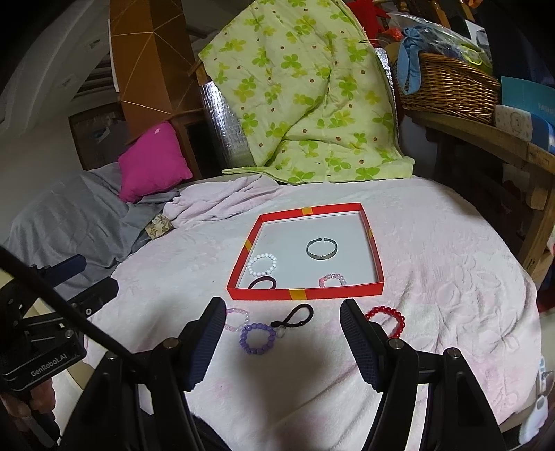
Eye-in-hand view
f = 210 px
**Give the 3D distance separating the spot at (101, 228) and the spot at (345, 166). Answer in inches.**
41.7 inches.

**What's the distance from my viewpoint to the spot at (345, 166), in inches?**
31.7 inches.

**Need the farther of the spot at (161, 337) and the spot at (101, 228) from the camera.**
The spot at (101, 228).

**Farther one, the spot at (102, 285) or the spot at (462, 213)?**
The spot at (462, 213).

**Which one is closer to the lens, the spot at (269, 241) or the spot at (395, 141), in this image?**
The spot at (269, 241).

